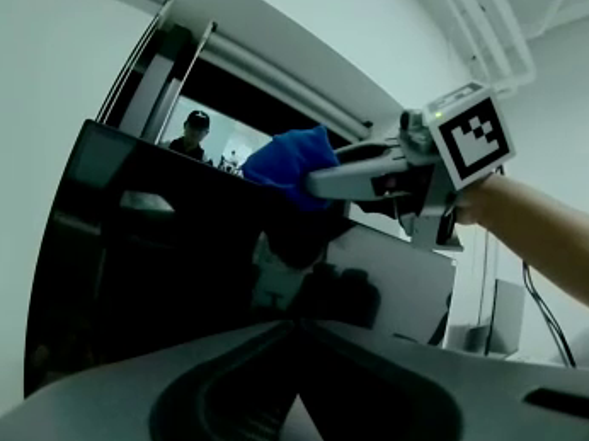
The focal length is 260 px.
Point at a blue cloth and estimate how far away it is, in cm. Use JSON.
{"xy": [283, 164], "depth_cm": 25.0}
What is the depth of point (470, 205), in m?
0.22
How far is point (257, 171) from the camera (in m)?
0.25
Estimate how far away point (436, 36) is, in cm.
131.6
